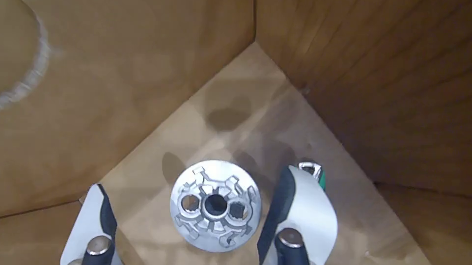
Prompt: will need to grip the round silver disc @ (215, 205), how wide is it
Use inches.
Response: About 2.3 inches across.

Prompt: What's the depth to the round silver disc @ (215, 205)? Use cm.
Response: 15.6 centimetres or so.

